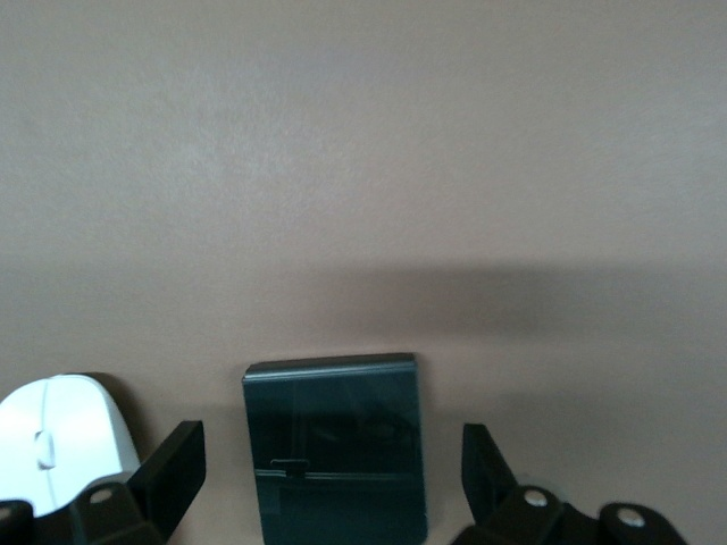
- What's the distance from the claw tips to the white mouse in millimetres? Roughly is fine. Use a full sentence.
- From the end effector fingertips to the white mouse it is 115 mm.
